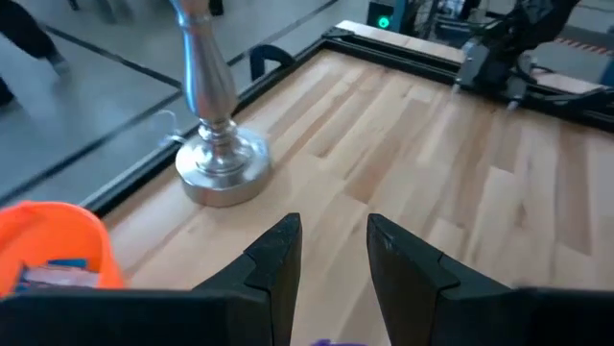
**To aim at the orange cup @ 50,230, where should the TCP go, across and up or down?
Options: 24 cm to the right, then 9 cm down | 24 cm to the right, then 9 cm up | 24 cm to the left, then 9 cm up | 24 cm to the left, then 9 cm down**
24 cm to the left, then 9 cm down

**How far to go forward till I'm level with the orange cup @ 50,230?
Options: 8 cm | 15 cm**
15 cm

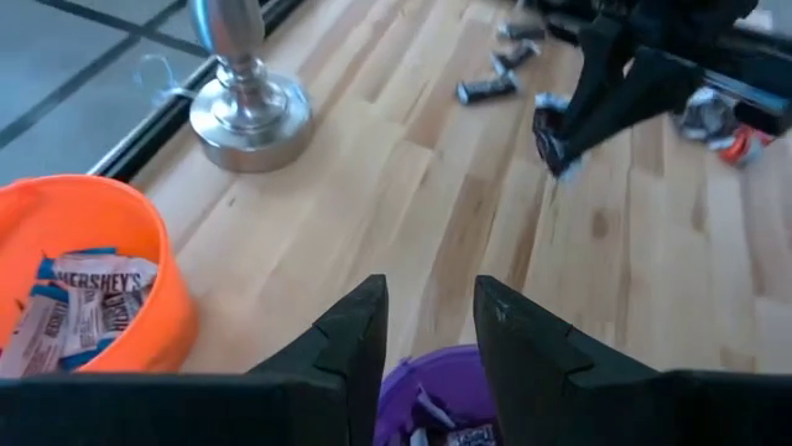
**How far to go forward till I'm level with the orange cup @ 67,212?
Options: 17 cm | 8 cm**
17 cm

